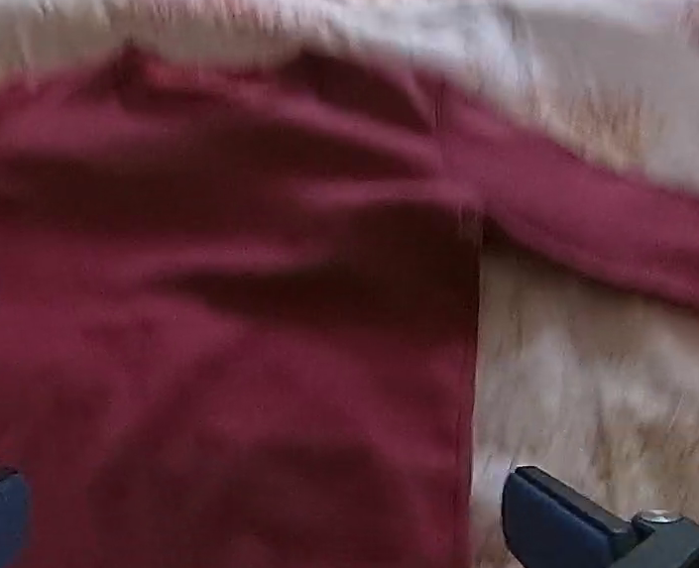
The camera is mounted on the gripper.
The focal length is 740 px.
Query: Pixel [137, 114] further away than pixel [68, 553]? Answer yes or no.
Result: yes
Query: Is pixel [51, 175] or pixel [489, 492] the nearer one?
Result: Pixel [489, 492] is the nearer one.
Query: From where this photo was taken, how far away is pixel [261, 174] (inches)?
Result: Around 19.4 inches.
Query: Depth estimate for pixel [660, 288], please. Give it in inches.
Result: I'd say 17.2 inches.
Query: Depth to pixel [612, 473], please. Give it in inches.
Result: Around 14.2 inches.
Query: Work out how far pixel [489, 492] is from pixel [51, 175]. Give it in inches.
Result: Looks like 14.5 inches.
